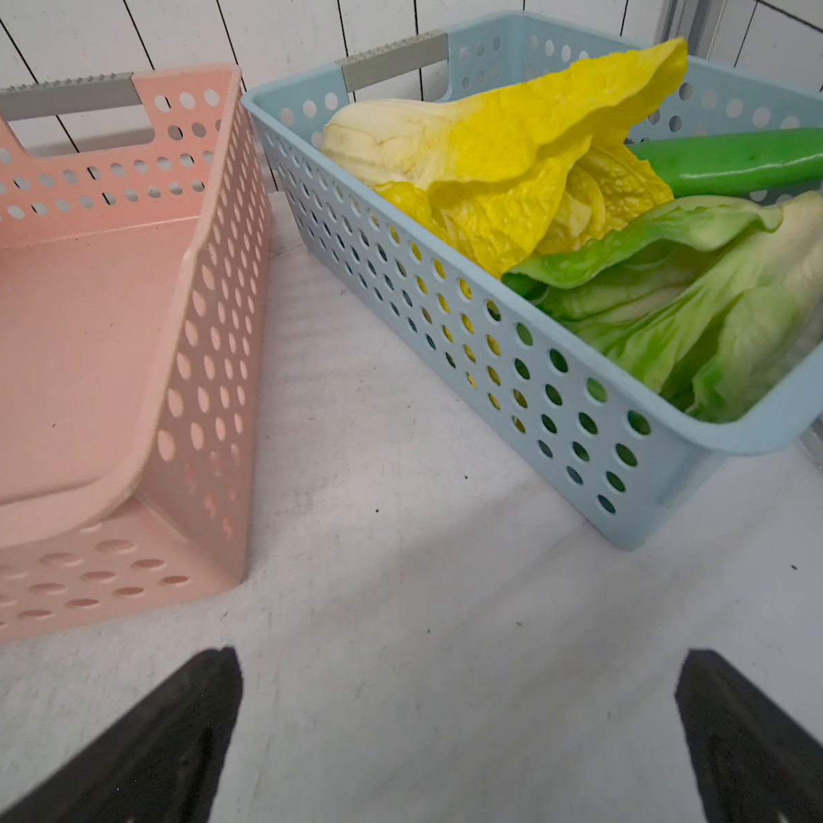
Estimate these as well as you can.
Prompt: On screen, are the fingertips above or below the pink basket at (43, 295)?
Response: Below.

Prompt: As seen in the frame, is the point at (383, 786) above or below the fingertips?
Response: Below.

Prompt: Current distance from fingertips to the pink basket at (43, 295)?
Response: 0.35 m.

